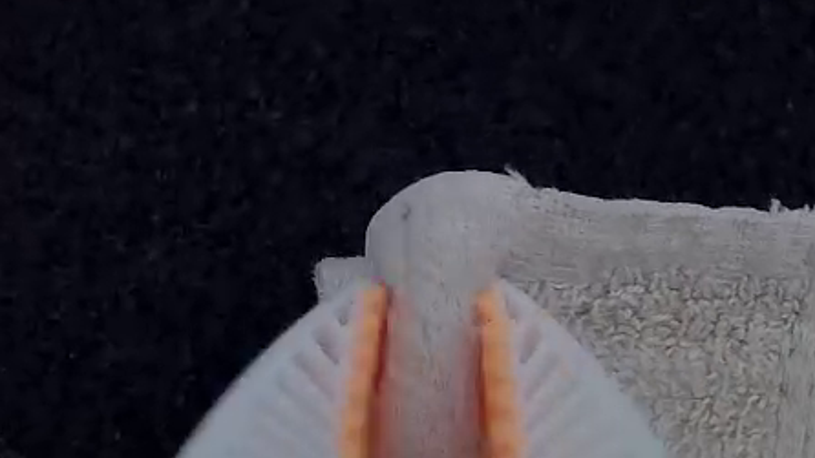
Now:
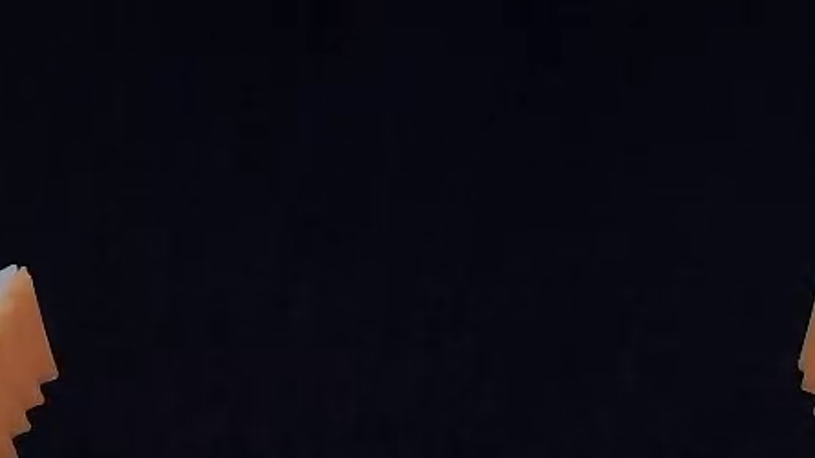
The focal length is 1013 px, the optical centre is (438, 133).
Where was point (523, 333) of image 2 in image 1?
out of view
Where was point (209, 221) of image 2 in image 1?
out of view
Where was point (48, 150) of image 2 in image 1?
out of view
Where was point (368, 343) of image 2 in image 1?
out of view
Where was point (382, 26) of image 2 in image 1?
out of view
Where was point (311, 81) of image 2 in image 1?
out of view
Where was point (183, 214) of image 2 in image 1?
out of view
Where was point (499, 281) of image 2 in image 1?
out of view
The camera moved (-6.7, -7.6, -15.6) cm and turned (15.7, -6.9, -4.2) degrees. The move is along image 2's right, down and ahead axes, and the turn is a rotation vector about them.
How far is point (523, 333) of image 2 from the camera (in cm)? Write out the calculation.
Match in image 1: out of view, so can't triangulate
Depth: about 33.8 cm
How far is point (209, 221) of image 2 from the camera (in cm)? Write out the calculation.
Match in image 1: out of view, so can't triangulate
Depth: about 35.1 cm
